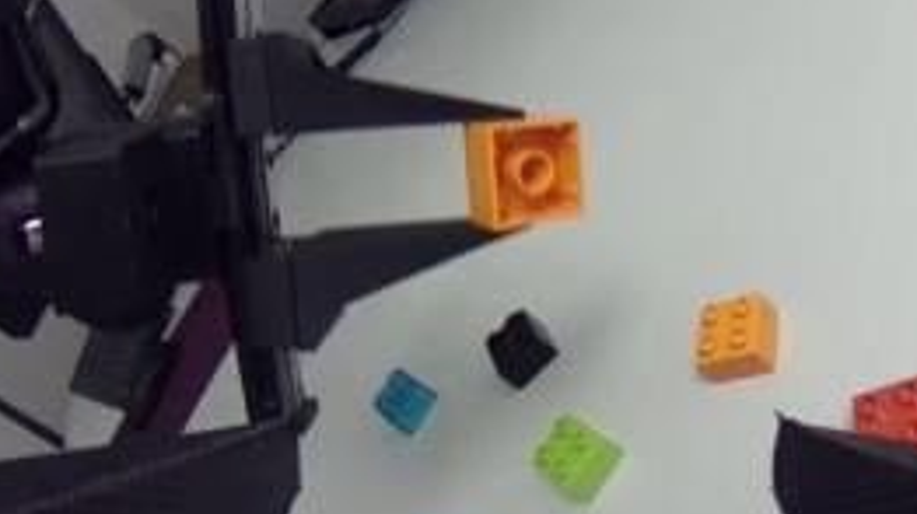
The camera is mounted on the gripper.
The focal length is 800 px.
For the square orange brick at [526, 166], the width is 0.03m.
